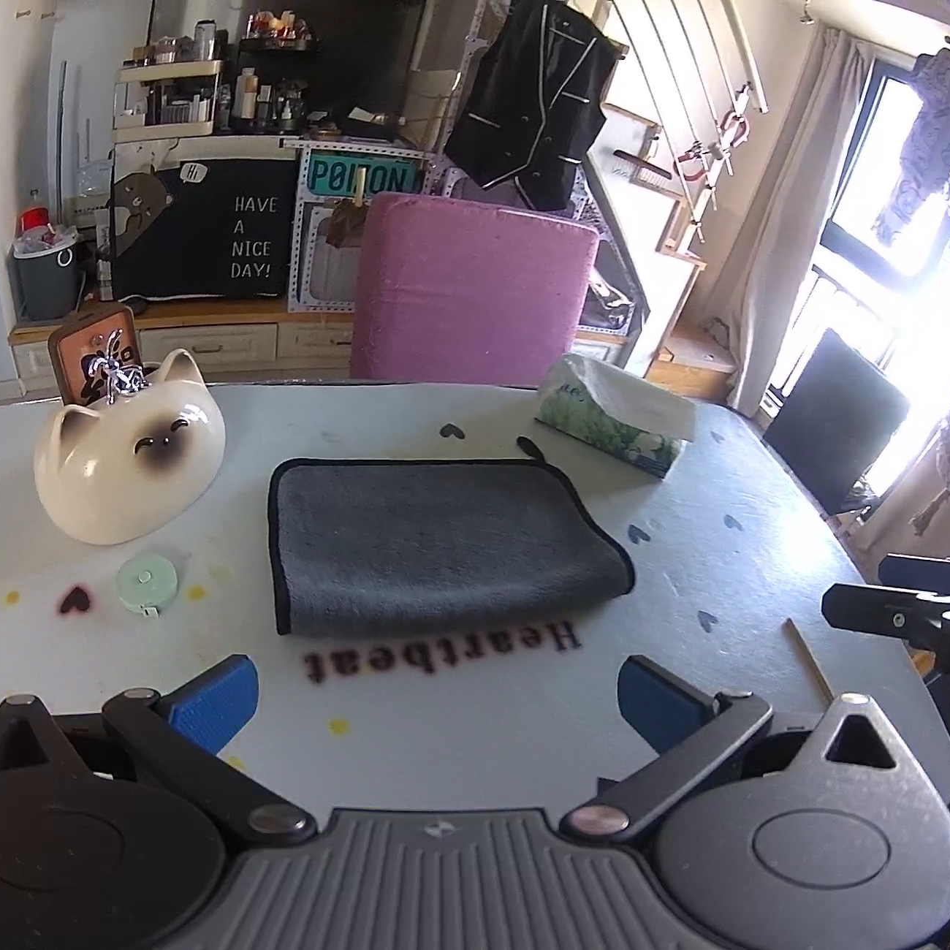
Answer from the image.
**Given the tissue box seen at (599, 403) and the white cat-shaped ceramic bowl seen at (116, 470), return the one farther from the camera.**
The tissue box is further.

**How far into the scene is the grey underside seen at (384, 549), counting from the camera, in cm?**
That's 44.0 cm.

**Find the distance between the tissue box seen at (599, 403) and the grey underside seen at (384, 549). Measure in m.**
Roughly 0.288 m.

